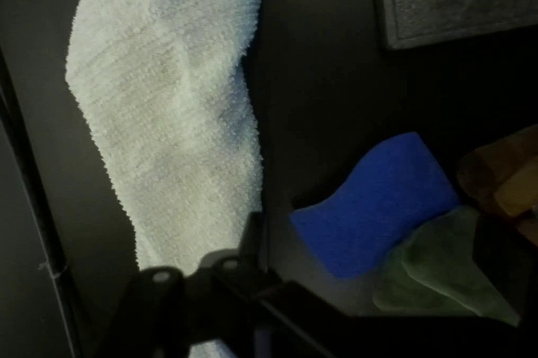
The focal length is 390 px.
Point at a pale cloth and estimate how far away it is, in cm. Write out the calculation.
Location: (169, 116)
Endpoints: (88, 126), (256, 126)
Span in pixels = 256 - 88 = 168 px
True span: about 11.5 cm
Depth = focal length * true span / span in pixels = 390 * 11.5 / 168 = 26.7 cm
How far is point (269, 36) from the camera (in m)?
0.26
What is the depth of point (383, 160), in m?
0.27
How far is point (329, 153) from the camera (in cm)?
28.4
